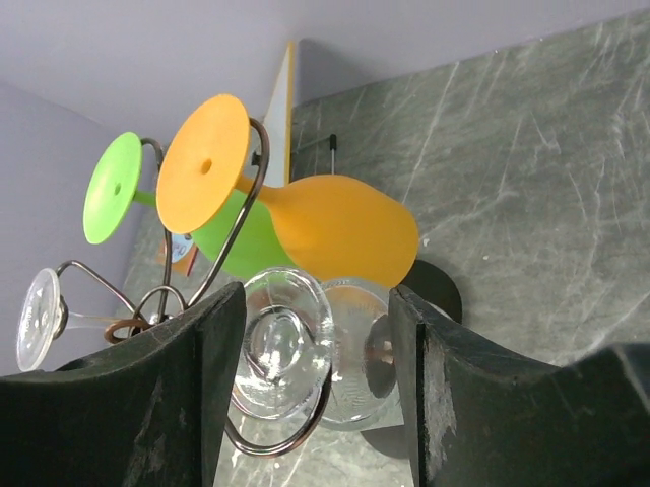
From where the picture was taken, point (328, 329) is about 137 mm away.
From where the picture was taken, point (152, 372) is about 72 mm away.
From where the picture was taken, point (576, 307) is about 376 mm away.
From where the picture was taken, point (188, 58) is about 630 mm away.
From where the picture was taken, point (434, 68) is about 554 mm away.
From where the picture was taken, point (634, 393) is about 33 mm away.
